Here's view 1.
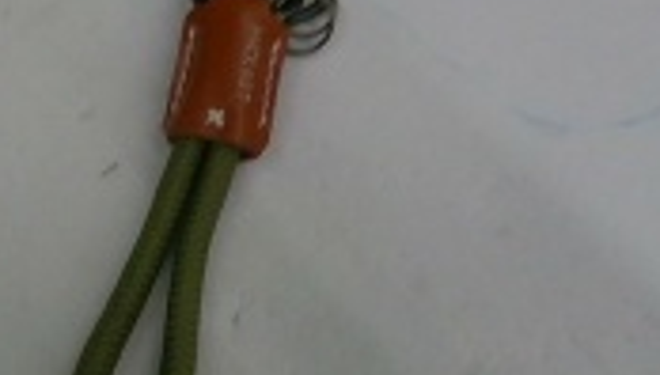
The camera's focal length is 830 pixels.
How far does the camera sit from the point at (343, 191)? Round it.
7 inches.

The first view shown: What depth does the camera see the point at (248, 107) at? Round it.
7 inches.

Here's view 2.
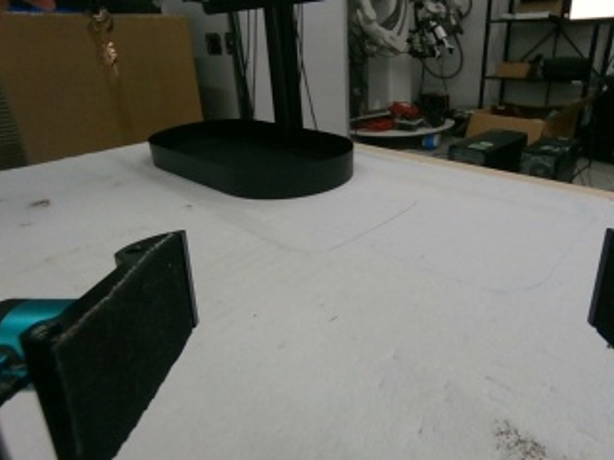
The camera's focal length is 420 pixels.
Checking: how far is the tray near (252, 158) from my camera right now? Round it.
21 inches.

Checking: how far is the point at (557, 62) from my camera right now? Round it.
95 inches.

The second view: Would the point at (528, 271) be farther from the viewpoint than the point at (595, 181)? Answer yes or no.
No.

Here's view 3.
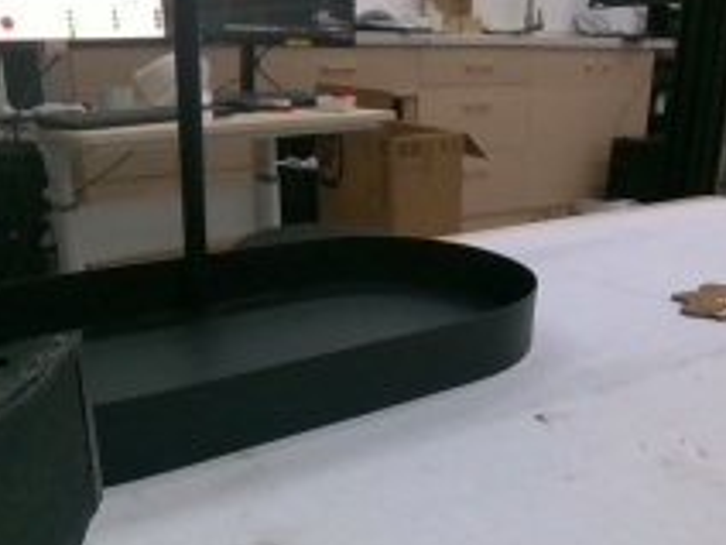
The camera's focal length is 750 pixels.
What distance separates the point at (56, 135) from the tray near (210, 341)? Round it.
46 inches.

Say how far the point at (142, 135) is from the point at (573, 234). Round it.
41 inches.

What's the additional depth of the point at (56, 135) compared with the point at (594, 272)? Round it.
36 inches.

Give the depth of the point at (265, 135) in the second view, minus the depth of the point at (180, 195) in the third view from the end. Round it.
17 inches.

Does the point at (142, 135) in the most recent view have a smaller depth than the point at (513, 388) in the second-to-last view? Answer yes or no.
No.

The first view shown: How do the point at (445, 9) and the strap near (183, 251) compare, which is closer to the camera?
The strap near (183, 251).

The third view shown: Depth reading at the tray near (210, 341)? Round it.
15 inches.

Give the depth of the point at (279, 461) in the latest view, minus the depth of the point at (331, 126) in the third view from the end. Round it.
3 inches.

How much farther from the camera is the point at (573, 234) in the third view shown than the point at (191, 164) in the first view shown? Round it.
16 inches.

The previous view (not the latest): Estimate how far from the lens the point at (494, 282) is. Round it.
10 inches.

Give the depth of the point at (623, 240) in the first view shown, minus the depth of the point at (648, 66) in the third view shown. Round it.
-132 inches.

